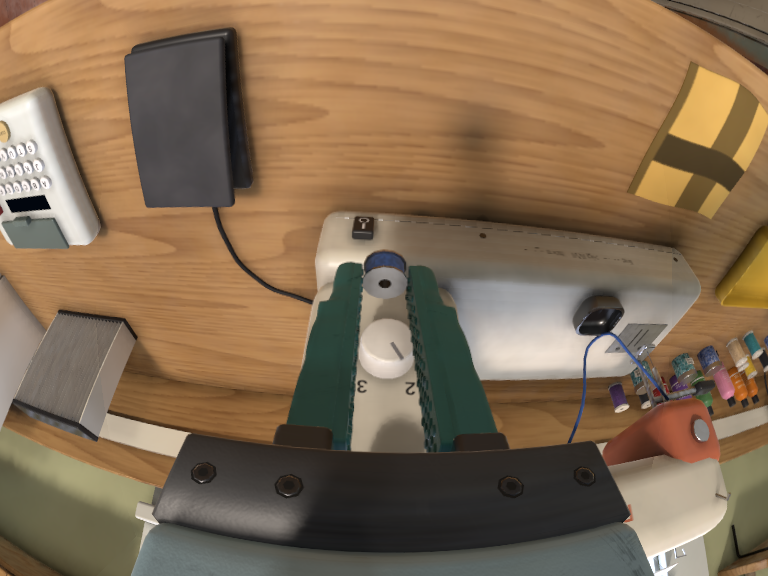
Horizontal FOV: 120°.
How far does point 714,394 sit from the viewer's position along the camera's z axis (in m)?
0.58

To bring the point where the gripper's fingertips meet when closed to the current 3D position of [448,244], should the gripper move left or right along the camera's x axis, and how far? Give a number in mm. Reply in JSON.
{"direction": "right", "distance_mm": 49}

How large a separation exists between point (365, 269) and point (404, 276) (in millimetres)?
22

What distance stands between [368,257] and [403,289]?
0.02 m

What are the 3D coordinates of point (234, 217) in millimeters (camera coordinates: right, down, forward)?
(-136, -64, 310)

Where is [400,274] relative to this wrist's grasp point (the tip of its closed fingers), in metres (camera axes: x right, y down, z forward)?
(0.007, -0.002, -0.008)

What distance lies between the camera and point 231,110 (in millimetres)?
223

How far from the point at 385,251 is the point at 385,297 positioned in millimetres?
22

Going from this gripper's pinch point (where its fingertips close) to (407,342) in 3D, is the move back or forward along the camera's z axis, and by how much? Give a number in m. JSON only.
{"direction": "forward", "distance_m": 0.039}

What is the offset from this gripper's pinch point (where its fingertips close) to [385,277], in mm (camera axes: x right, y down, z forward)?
(0, -1, -7)

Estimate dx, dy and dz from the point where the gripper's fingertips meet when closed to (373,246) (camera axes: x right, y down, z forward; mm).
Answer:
(-8, -27, 98)

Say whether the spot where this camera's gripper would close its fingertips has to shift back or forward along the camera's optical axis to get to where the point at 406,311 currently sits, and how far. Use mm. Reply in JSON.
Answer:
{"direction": "forward", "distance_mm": 78}

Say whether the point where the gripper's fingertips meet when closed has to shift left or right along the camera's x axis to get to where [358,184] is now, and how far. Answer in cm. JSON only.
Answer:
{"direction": "left", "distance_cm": 2.1}

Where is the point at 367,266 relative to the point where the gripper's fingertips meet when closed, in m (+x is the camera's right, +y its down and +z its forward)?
(-0.008, -0.006, -0.002)

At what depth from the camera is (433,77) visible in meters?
0.22

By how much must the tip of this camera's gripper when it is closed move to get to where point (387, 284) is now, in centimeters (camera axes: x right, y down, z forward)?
(0.1, 0.2, -0.1)

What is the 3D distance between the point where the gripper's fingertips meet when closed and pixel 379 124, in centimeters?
14.0

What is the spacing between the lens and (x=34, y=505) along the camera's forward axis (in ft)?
1.29

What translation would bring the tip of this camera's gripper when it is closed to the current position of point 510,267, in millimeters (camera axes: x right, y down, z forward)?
(95, -12, 96)

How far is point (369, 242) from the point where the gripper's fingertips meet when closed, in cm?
10.6
